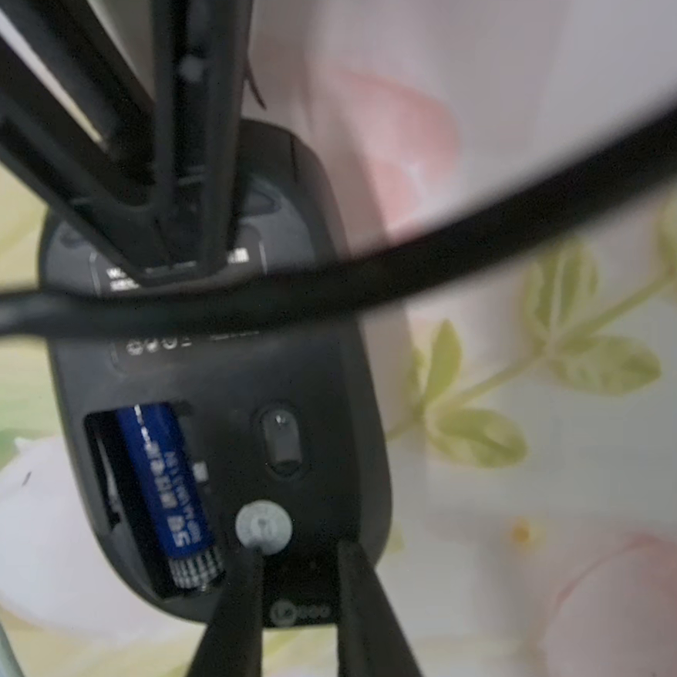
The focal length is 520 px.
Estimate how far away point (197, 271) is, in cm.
8.3
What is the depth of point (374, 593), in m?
0.080
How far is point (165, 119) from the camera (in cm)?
6.4
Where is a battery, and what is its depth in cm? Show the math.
Location: (150, 423)
Endpoints: (142, 405), (201, 587)
Apparent span = √((201 - 142)² + (587 - 405)²) = 191 px
Physical span ≈ 3.7 cm
Depth = focal length · physical span / apparent span = 520 · 3.7 / 191 = 10.1 cm
